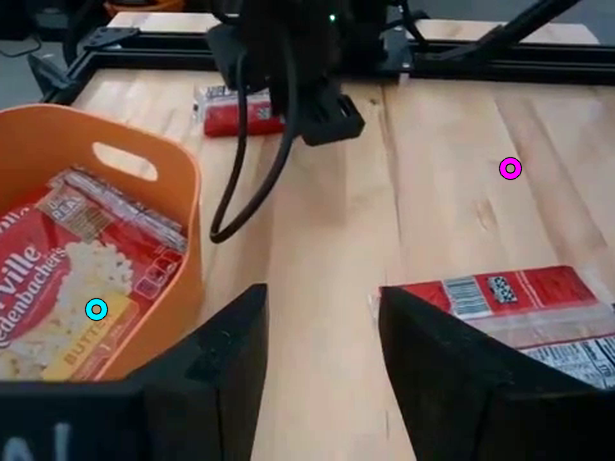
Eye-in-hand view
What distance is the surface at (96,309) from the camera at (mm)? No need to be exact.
230
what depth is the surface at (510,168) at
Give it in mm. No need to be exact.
439
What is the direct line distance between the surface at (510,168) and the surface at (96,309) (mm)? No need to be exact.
407
